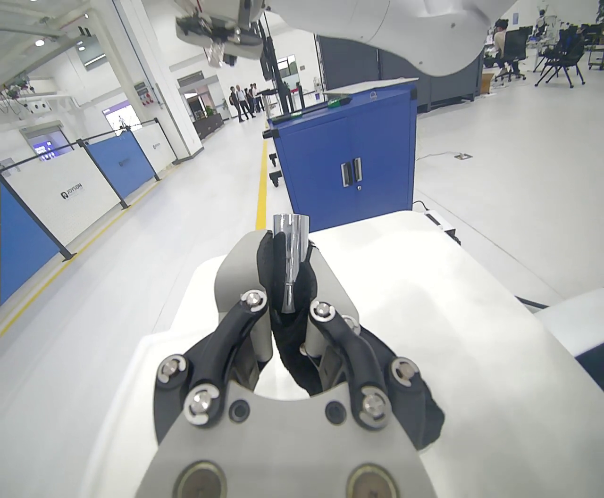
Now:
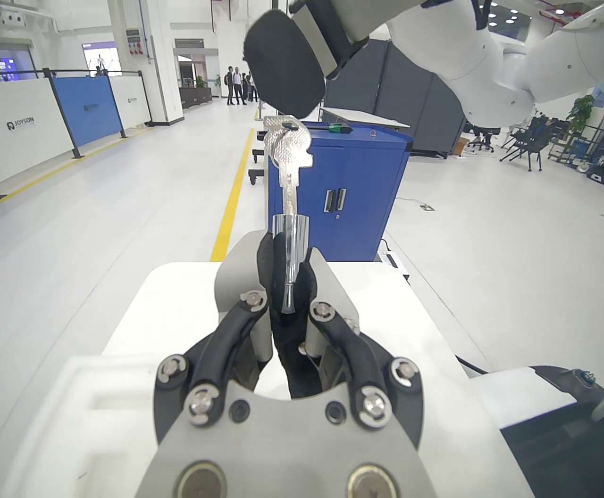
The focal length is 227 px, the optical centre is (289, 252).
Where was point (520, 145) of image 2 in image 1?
[553, 62]
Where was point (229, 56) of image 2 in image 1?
[227, 77]
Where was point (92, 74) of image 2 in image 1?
[118, 133]
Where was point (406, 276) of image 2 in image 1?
[450, 231]
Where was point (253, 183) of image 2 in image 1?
[276, 185]
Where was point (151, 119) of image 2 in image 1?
[176, 157]
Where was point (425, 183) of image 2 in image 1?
[455, 133]
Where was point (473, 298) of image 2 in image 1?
[536, 237]
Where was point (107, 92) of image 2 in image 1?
[134, 145]
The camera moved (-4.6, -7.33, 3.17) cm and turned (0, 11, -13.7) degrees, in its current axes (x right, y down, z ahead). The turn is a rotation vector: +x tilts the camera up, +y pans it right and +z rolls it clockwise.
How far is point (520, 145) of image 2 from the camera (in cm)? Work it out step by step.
Match in image 1: (553, 62)
Lens distortion: too large to triangulate
Depth by eye ~ 430.7 cm
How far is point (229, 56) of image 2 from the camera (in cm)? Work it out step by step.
Match in image 1: (227, 77)
Lens distortion: too large to triangulate
Depth by eye ~ 563.7 cm
